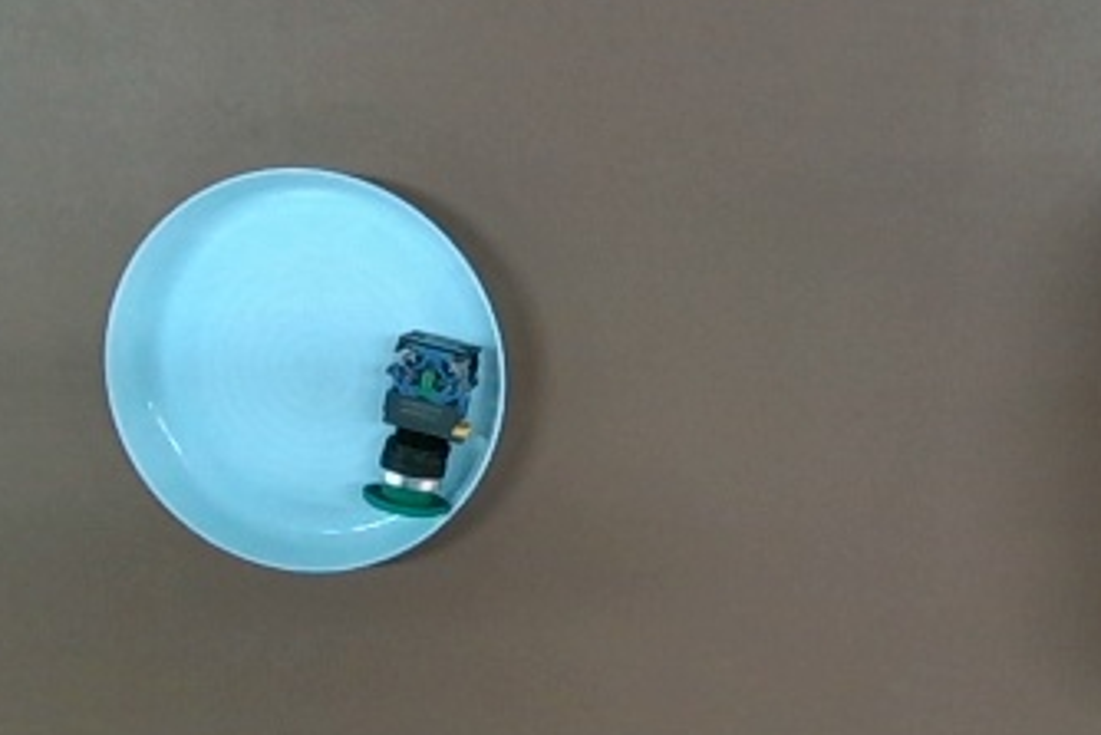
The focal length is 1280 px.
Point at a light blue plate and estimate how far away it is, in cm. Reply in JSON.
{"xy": [262, 304], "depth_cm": 58.3}
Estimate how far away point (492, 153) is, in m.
0.569
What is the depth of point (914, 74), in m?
0.551
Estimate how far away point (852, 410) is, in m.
0.574
